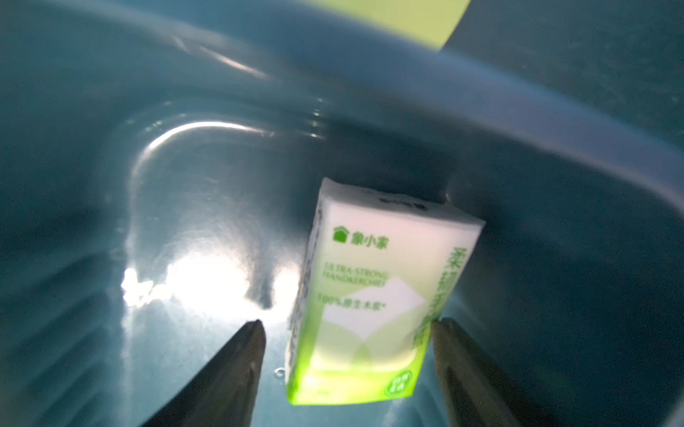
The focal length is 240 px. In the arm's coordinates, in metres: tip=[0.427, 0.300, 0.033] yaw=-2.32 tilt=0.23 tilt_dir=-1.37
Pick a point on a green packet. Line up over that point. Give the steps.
Green packet: pixel (390, 248)
Going straight down, the gripper lands at: (343, 338)
Gap right in the picture ≈ 0.011 m
Gap up in the picture ≈ 0.043 m
Picture right, in the arm's axes = (cos(yaw), sin(yaw)) = (cos(-2.32), sin(-2.32)) = (-0.681, -0.732)
Picture up, in the arm's axes = (-sin(yaw), cos(yaw)) = (0.732, -0.681)
Move = gap right × picture right + gap up × picture up = 0.011 × (-0.681, -0.732) + 0.043 × (0.732, -0.681) = (0.024, -0.037) m
New position = tip + move = (0.427, 0.300) + (0.024, -0.037) = (0.451, 0.263) m
Length of the move = √(0.024² + (-0.037)²) = 0.044 m
Lined up to begin with (within 0.02 m)? 0.044 ≥ 0.02, so no
